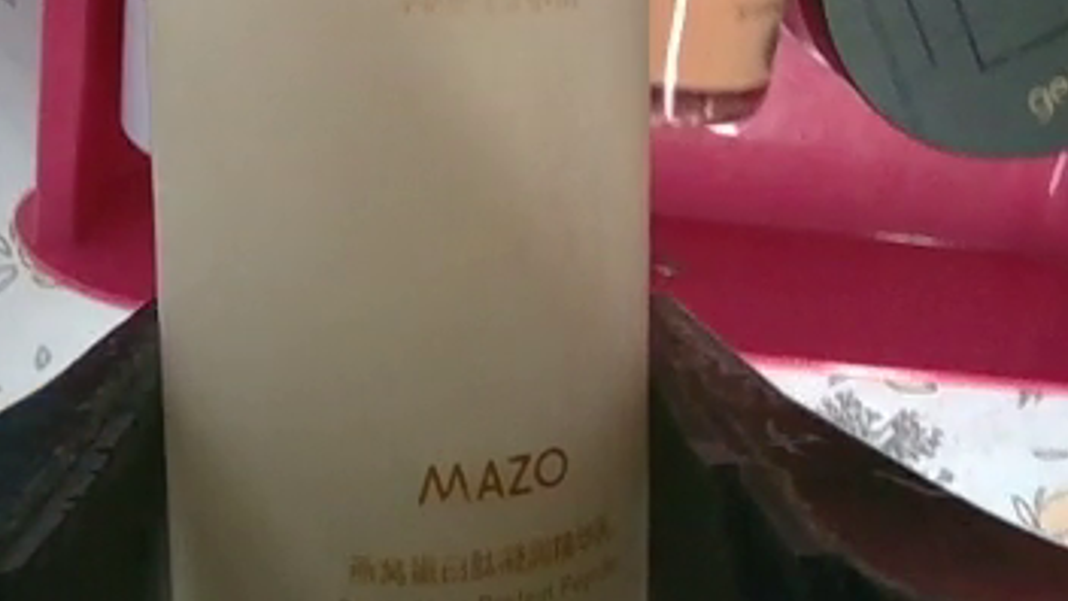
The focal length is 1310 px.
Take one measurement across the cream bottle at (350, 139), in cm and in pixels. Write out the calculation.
Physical size ≈ 3.9 cm
Endpoints: (153, 139), (644, 139)
Size in the image = 644 − 153 = 491 px
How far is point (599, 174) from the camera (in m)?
0.102
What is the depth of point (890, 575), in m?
0.067
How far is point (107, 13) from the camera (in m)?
0.161
